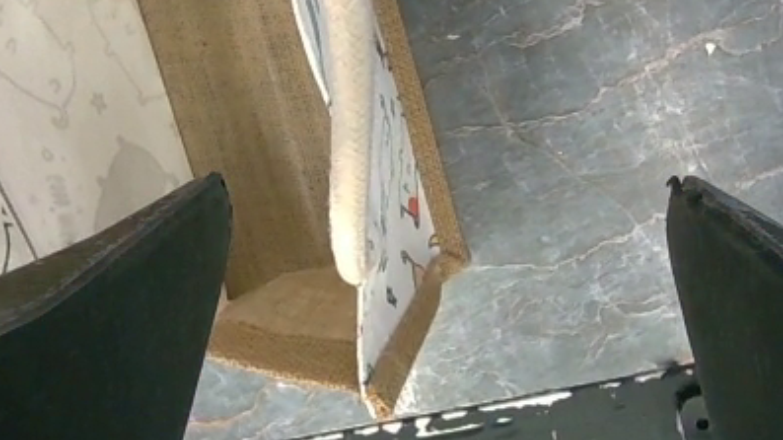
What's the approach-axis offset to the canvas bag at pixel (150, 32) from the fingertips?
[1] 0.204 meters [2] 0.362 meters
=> 1
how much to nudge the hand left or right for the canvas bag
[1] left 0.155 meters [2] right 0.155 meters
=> 1
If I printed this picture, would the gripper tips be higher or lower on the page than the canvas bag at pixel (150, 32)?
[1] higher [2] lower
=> 2
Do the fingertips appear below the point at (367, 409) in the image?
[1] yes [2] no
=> 2
